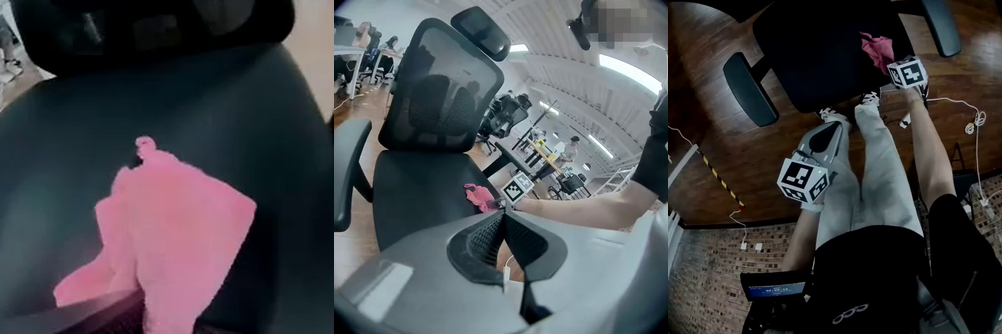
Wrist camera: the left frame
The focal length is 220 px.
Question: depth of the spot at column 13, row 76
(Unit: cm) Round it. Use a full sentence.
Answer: The spot at column 13, row 76 sits 209 centimeters from the camera.

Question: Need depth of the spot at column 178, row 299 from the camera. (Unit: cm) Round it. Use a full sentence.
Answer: Along the camera's viewing axis, the spot at column 178, row 299 is 9 centimeters out.

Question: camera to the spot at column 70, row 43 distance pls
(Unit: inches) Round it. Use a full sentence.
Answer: From where the picture was taken, the spot at column 70, row 43 is about 13 inches away.

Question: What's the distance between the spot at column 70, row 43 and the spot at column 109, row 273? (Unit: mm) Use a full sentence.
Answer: Measured point to point, the spot at column 70, row 43 and the spot at column 109, row 273 are 371 millimeters apart.

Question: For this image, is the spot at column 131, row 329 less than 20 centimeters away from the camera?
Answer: Yes.

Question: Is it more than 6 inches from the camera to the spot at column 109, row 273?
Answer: No.

